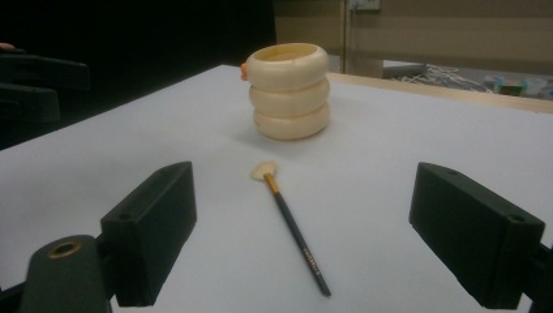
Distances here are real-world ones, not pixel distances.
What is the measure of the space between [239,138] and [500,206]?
33.6cm

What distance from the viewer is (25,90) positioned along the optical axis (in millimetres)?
201

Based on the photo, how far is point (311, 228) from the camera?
24.4cm

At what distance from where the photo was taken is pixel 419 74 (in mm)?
2396

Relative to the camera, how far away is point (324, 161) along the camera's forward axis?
32.4cm

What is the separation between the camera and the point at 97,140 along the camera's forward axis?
427mm

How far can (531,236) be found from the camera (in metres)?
0.064

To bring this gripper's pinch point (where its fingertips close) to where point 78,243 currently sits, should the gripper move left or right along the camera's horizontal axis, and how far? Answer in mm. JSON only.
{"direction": "left", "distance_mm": 52}

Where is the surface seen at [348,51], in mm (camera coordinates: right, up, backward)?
(472, 678, -1830)

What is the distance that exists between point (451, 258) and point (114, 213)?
0.091m

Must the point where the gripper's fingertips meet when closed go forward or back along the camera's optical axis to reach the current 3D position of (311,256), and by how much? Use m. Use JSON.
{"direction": "forward", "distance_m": 0.103}

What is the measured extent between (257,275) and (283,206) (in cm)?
6.9

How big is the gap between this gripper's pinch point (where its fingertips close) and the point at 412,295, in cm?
14.2

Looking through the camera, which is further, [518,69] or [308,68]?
[518,69]

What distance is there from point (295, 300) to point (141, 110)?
441 millimetres

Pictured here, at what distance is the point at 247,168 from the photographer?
327 millimetres

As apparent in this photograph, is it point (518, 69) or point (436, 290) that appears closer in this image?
point (436, 290)

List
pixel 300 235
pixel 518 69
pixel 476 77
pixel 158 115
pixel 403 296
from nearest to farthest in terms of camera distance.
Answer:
pixel 403 296 → pixel 300 235 → pixel 158 115 → pixel 518 69 → pixel 476 77

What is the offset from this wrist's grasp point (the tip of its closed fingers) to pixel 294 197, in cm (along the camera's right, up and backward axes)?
(0.9, -3.4, -16.7)

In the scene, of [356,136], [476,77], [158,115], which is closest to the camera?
[356,136]

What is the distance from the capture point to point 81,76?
278 mm

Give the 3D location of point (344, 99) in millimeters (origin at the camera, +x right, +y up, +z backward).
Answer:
(109, 90, -449)

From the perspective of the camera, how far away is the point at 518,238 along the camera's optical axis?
6.4 cm

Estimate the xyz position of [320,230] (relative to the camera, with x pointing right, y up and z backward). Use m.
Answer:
(0.038, -0.063, -0.242)

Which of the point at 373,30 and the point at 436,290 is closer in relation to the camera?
the point at 436,290

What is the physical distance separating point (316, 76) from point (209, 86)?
0.312 m

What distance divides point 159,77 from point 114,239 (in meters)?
0.614
